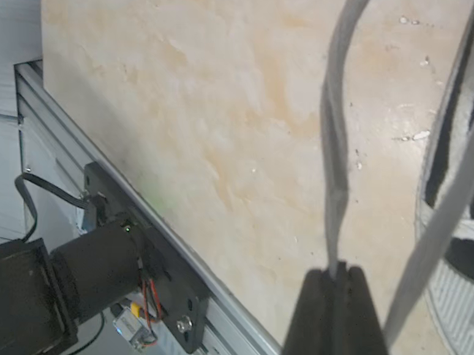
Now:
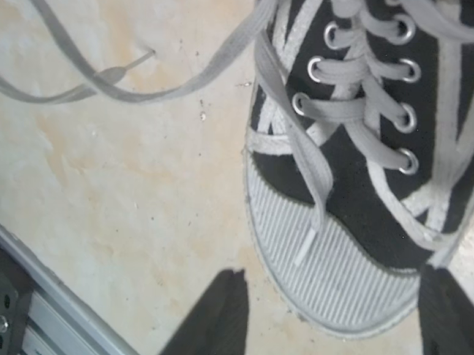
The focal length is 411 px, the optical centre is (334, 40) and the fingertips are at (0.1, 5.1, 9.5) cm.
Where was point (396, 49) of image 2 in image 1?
out of view
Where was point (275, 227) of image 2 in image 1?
[457, 305]
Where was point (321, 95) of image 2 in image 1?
out of view
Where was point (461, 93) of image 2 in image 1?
out of view
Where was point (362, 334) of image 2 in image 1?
out of view
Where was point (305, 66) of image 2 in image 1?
out of view
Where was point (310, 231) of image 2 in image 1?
out of view
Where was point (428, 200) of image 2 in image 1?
out of view
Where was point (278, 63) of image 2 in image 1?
[461, 149]
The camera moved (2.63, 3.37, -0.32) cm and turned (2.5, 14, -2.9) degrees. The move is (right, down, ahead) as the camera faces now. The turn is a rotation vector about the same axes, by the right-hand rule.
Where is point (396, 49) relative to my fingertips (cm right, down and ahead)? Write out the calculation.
In image 1: out of view, so can't triangulate
Depth ≈ 11.7 cm
Right of the camera = (x − centre x) × depth / focal length = (396 − 334) × 11.7 / 411 = 1.8 cm
Down from the camera = (y − centre y) × depth / focal length = (49 − 40) × 11.7 / 411 = 0.3 cm
From the fingertips = (right, down, depth) − fingertips = (1.8, 0.3, 11.7) − (0.1, 5.1, 9.5) = (1.7, -4.8, 2.2) cm
Would the fingertips close on that exact spot? no
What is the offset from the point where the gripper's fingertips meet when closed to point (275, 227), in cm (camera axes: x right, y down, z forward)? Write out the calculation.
In image 1: (457, 305)
Lens distortion: small
Without the rotation = (457, 305) rotated by (-2.5, -14, 2.9) degrees = (341, 324)
Shift in y = 324 − 227 = 97 px
Pixels from centre = 324 − 40 = 284 px
Depth = (focal length × move down − pixels from centre × move ahead) / shift = (411 × 3.37 − 284 × (-0.32)) / 97 = (1385.07 − (-90.88)) / 97 = 1475.95 / 97 = 15.2 cm
Right of the camera ≈ -2.2 cm
Down from the camera ≈ 6.5 cm
From the fingertips = (right, down, depth) − fingertips = (-2.2, 6.5, 15.2) − (0.1, 5.1, 9.5) = (-2.3, 1.4, 5.7) cm
Would the fingertips close on that exact spot? no
